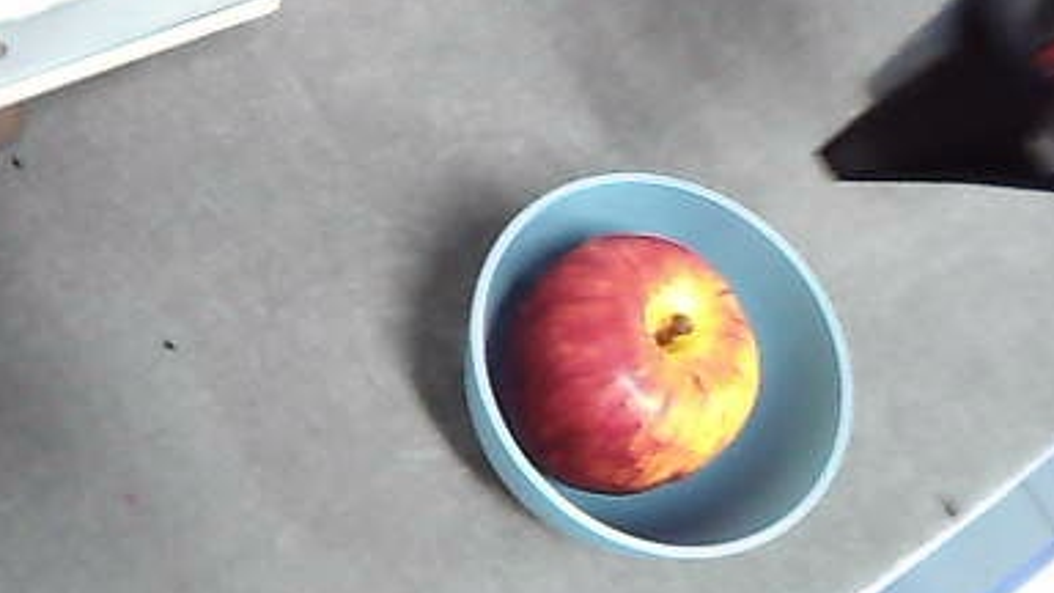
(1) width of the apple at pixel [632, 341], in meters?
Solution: 0.073 m
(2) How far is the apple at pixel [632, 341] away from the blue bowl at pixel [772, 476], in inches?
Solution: 2.7 in
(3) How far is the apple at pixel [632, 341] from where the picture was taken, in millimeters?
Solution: 348 mm
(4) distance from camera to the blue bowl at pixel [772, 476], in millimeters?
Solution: 380 mm
